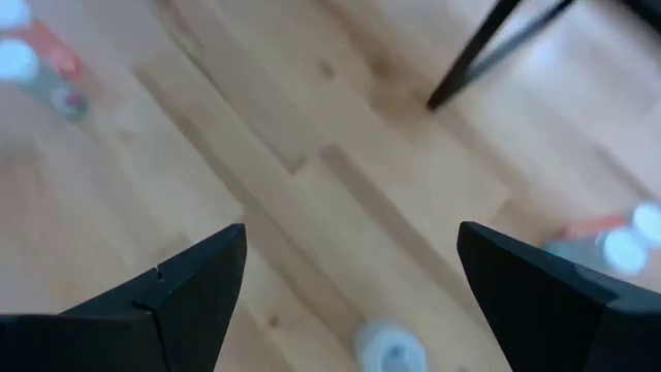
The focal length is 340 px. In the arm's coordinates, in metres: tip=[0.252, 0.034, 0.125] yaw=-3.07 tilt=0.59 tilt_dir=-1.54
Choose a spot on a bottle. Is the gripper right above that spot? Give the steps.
Bottle: pixel (24, 71)
Spot straight below the gripper: (338, 253)
Offset right in the image ≈ -0.194 m
Offset up in the image ≈ 0.105 m
Image right, in the arm's axes = (cos(yaw), sin(yaw)) = (cos(-3.07), sin(-3.07)) = (-0.997, -0.072)
Image up, in the arm's axes = (-sin(yaw), cos(yaw)) = (0.072, -0.997)
Move = offset right × image right + offset up × image up = -0.194 × (-0.997, -0.072) + 0.105 × (0.072, -0.997) = (0.201, -0.091) m
Target = tip + move = (0.252, 0.034) + (0.201, -0.091) = (0.453, -0.057) m
Length of the move = √(0.201² + (-0.091)²) = 0.221 m
Lined up (within 0.02 m)? 0.221 ≥ 0.02, so no
